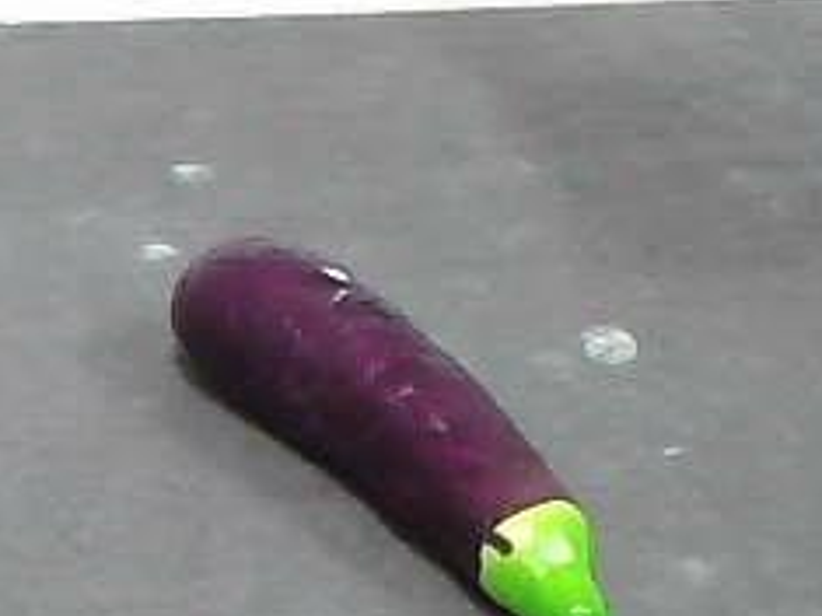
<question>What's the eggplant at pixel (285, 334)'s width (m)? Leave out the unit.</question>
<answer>0.039</answer>
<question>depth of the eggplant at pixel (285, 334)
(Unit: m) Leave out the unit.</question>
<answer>0.393</answer>
